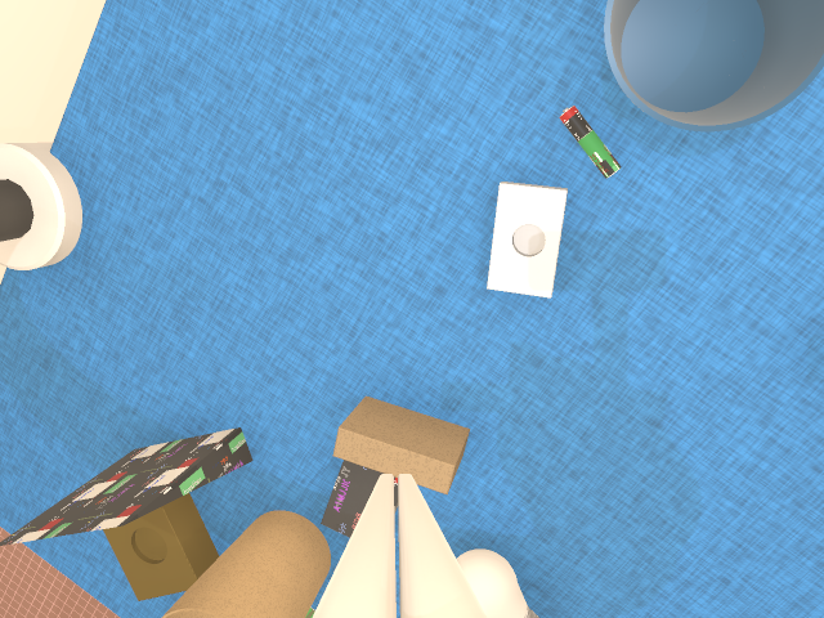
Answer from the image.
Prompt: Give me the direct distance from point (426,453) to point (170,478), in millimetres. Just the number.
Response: 166

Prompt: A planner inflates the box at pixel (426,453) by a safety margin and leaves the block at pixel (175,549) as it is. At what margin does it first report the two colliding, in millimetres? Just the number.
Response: 161

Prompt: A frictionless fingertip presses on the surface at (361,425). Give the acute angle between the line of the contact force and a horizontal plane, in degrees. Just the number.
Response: 0

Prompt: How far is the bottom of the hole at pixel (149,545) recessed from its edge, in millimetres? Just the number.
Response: 4

